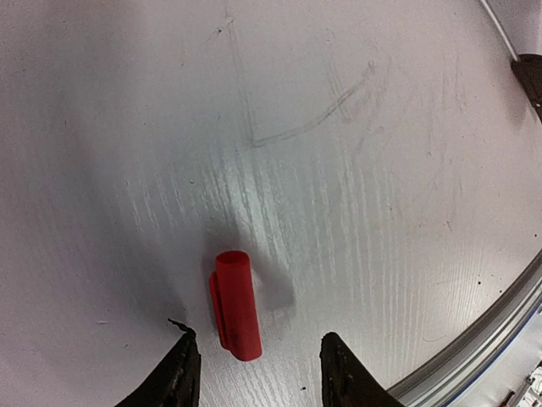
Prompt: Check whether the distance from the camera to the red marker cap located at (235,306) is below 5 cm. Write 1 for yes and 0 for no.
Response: 0

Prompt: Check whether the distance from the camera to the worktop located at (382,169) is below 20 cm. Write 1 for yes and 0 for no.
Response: 1

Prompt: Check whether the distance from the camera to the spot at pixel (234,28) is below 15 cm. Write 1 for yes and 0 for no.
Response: 1

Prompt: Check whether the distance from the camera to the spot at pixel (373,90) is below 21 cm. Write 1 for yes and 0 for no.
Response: 1

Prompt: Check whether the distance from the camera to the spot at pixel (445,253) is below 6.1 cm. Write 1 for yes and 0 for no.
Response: 0

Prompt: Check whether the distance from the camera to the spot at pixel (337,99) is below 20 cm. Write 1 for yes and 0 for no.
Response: 1

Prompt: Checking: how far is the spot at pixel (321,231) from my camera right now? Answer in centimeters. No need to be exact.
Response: 10 cm.

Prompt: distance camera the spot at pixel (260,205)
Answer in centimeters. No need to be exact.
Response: 9 cm.

